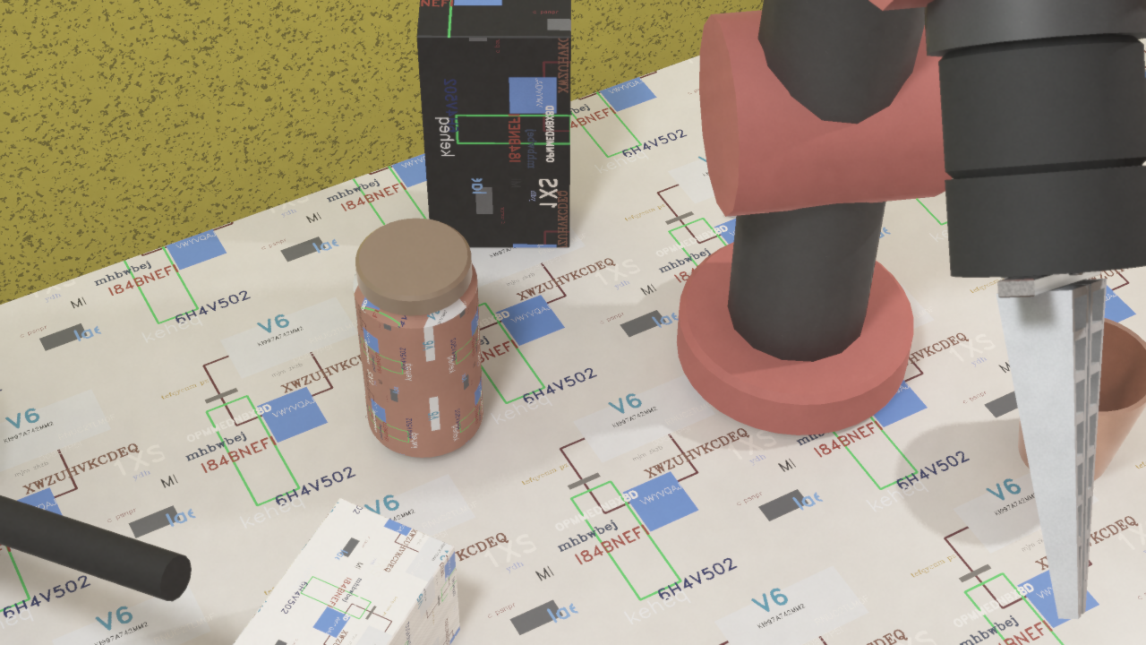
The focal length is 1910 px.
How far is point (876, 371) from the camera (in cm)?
108.8
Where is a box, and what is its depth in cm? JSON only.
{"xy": [498, 118], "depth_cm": 112.1}
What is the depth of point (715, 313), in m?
1.117
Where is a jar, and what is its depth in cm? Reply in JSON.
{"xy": [419, 337], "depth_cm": 100.6}
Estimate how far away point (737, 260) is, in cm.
107.7
